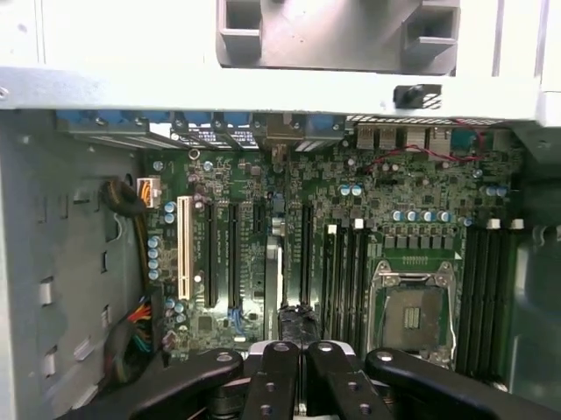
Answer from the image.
point (213, 287) behind point (232, 31) (depth) = 4.0 cm.
point (232, 31) → point (122, 323) length = 22.7 cm.
point (112, 404) observed depth = 7.7 cm.
larger camera distance point (292, 376) or point (122, 323) = Point (122, 323).
point (429, 387) camera distance = 8.6 cm.
depth to point (491, 165) = 29.3 cm.
